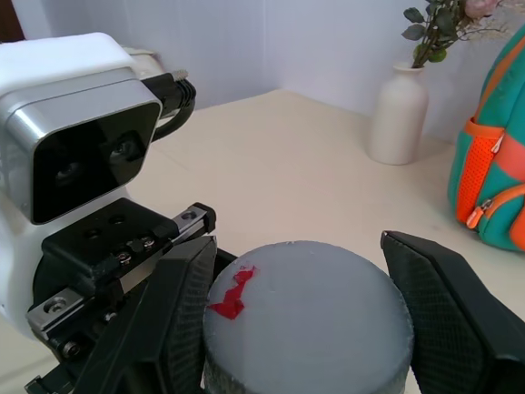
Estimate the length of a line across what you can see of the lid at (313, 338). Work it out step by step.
Physical size: about 4.5 cm
Opposite edges: (203, 338), (412, 338)
Size in the image = 412 - 203 = 209 px
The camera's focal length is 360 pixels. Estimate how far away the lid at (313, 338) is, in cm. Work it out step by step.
Distance from the camera = focal length * physical size / size in the image = 360 * 4.5 / 209 = 7.8 cm
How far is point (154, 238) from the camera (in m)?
0.132
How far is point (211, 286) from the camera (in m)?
0.095
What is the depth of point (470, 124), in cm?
37.3
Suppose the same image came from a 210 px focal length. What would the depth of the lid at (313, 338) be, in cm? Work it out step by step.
Distance from the camera = focal length * physical size / size in the image = 210 * 4.5 / 209 = 4.5 cm
